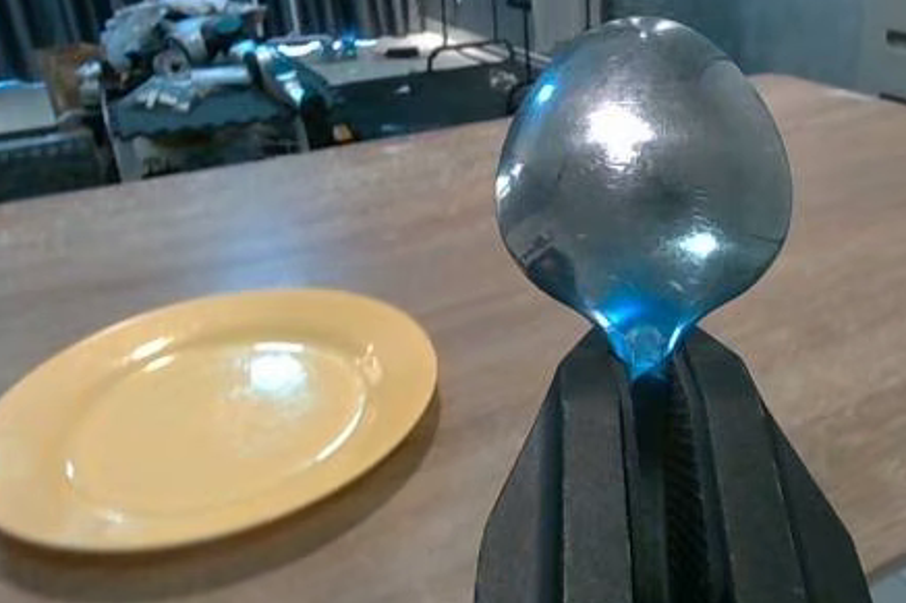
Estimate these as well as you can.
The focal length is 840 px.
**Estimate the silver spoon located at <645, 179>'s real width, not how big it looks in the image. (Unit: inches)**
Close to 1.7 inches.

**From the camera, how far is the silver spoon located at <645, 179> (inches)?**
Close to 4.3 inches.

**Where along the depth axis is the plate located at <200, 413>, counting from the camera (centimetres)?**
I'd estimate 40.9 centimetres.

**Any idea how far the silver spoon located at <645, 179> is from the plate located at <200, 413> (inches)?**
14.2 inches or so.

